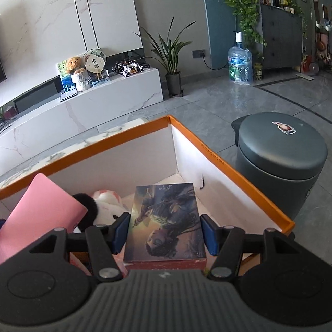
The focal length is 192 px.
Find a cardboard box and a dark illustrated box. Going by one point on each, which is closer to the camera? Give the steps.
Cardboard box: pixel (220, 163), depth ≈ 17.9 cm
Dark illustrated box: pixel (166, 225), depth ≈ 12.4 cm
Depths: 12.4 < 17.9
Closer to the camera: dark illustrated box
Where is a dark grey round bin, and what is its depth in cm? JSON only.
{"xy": [284, 153], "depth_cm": 34.2}
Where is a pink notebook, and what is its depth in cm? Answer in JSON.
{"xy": [41, 212], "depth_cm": 13.6}
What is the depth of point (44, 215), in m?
0.134
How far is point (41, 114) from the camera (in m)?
1.158
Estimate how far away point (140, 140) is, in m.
0.256
